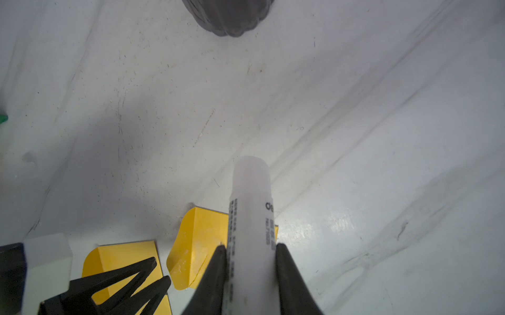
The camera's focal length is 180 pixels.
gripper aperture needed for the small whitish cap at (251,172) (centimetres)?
roughly 2.2 centimetres
